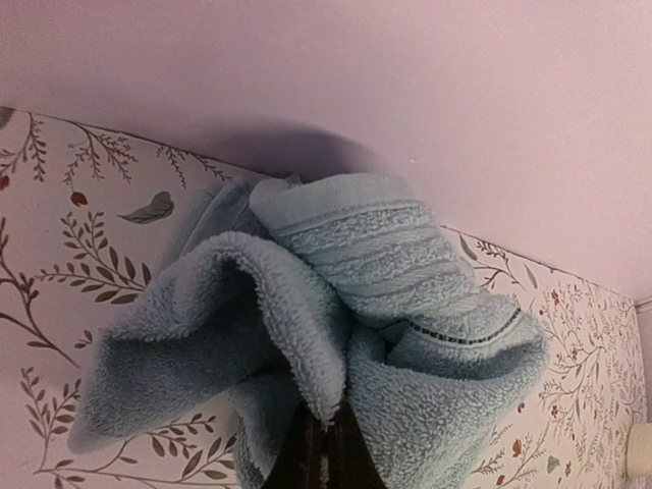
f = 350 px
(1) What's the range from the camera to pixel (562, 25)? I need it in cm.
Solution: 9.8 centimeters from the camera.
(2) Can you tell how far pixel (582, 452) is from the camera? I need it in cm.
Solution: 26.8 centimeters or so.
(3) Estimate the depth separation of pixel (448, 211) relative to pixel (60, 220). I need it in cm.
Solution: Around 10.7 centimeters, I think.
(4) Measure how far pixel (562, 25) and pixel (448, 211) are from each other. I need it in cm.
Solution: It comes to 15.5 centimeters.
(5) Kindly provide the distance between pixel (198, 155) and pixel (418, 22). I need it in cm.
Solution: About 13.1 centimeters, straight-line.
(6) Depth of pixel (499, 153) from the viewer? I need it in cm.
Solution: Around 17.7 centimeters.
